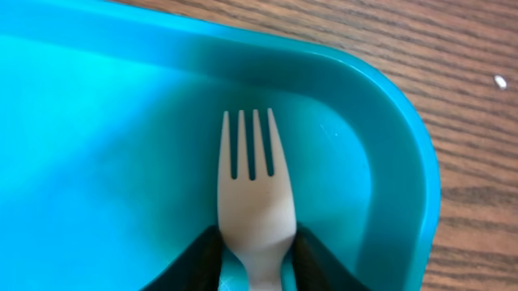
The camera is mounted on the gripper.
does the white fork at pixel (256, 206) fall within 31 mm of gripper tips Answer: Yes
